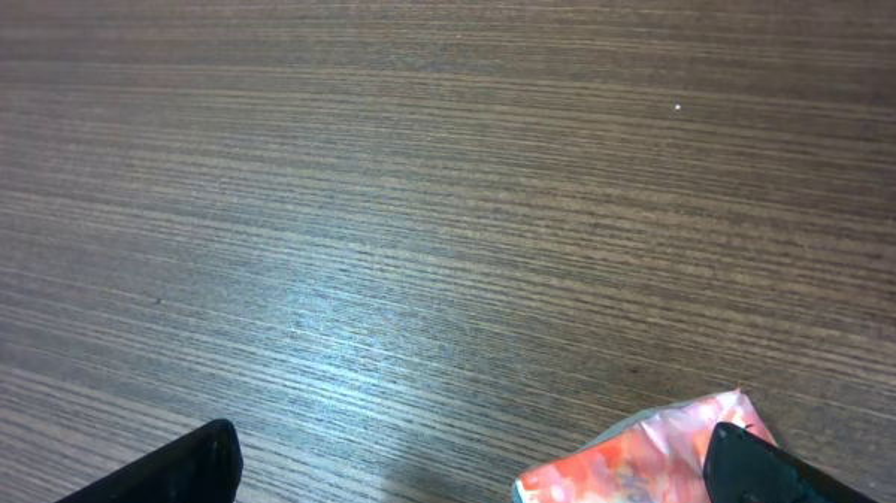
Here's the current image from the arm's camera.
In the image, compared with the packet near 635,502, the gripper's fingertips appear higher.
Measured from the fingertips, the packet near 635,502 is 36 mm away.
